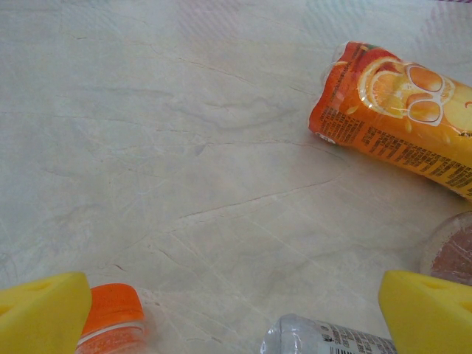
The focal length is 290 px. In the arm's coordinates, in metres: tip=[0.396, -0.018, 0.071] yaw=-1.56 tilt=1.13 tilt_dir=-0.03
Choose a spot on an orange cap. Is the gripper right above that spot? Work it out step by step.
Orange cap: pixel (111, 318)
Where the gripper would land: (224, 324)
Gap right in the picture: about -0.043 m
Gap up in the picture: about -0.005 m (measured parallel to the ground, though from here the point appears above the landing spot)
Picture right, in the arm's axes = (cos(yaw), sin(yaw)) = (cos(-1.56), sin(-1.56)) = (0.011, -1.000)
Picture up, in the arm's axes = (-sin(yaw), cos(yaw)) = (1.000, 0.011)
Move = gap right * picture right + gap up * picture up = -0.043 * (0.011, -1.000) + (-0.005) * (1.000, 0.011) = (-0.005, 0.043) m
New position = tip + move = (0.396, -0.018) + (-0.005, 0.043) = (0.391, 0.025) m
Distance to move = sqrt((-0.005)^2 + 0.043^2) = 0.043 m
Lined up (within 0.02 m)? 0.043 >= 0.02, so no
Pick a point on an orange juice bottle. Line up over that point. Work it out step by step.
Orange juice bottle: pixel (402, 122)
Where the gripper would land: (224, 324)
Gap right in the picture: about 0.093 m
Gap up in the picture: about 0.091 m
Picture right, in the arm's axes = (cos(yaw), sin(yaw)) = (cos(-1.56), sin(-1.56)) = (0.011, -1.000)
Picture up, in the arm's axes = (-sin(yaw), cos(yaw)) = (1.000, 0.011)
Move = gap right * picture right + gap up * picture up = 0.093 * (0.011, -1.000) + 0.091 * (1.000, 0.011) = (0.092, -0.092) m
New position = tip + move = (0.396, -0.018) + (0.092, -0.092) = (0.488, -0.110) m
Distance to move = sqrt(0.092^2 + (-0.092)^2) = 0.130 m
Lined up before moving (within 0.02 m)? 0.130 >= 0.02, so no
